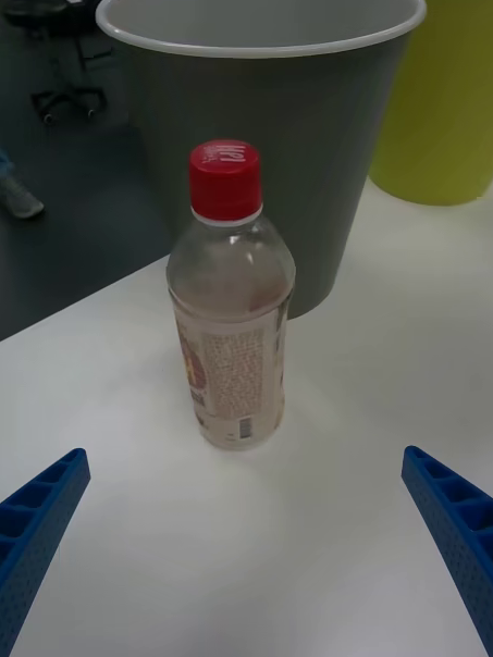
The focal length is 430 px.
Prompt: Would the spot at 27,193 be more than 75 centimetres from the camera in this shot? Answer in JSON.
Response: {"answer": true}

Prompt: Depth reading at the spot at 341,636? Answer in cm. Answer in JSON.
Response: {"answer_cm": 23.9}

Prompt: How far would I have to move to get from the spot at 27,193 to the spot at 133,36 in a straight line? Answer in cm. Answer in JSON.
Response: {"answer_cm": 184.9}

